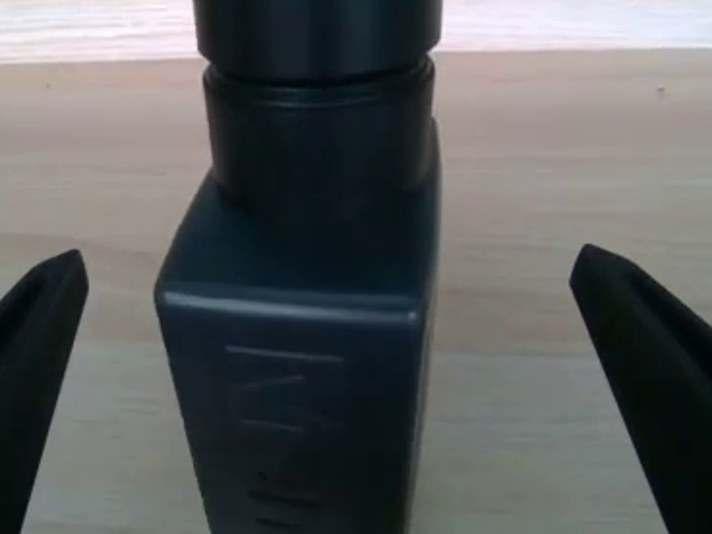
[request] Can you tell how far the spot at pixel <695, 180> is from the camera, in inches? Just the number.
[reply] 11.8
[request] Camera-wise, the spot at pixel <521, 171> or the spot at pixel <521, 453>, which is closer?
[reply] spot at pixel <521, 453>
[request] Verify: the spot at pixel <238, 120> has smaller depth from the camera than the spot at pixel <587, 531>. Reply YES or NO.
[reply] YES
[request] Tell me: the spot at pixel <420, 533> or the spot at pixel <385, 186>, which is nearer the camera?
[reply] spot at pixel <385, 186>
